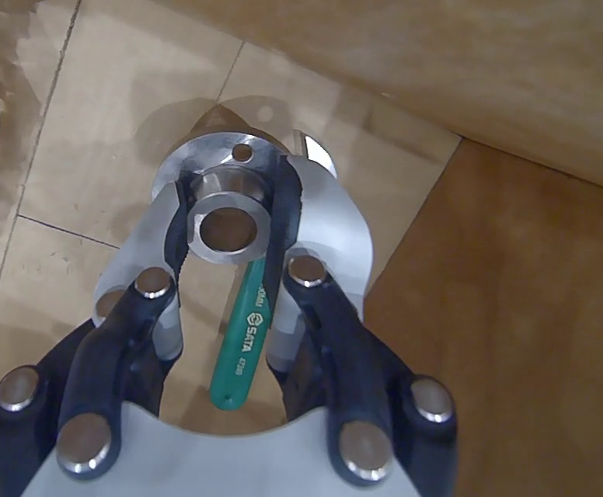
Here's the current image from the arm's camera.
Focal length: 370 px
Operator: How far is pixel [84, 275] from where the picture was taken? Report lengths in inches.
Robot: About 6.5 in.
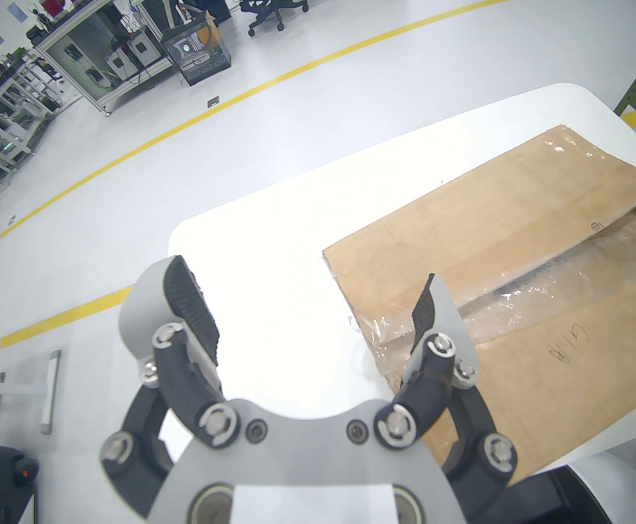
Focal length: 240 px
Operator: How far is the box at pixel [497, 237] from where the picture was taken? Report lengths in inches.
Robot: About 8.8 in.
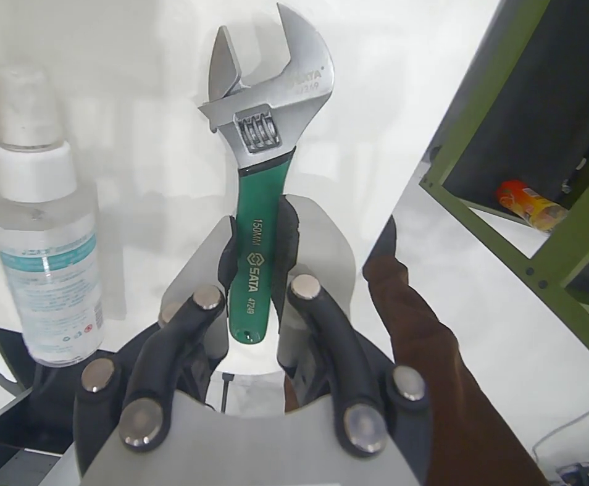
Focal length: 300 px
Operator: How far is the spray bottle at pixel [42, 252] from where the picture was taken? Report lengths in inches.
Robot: About 4.1 in.
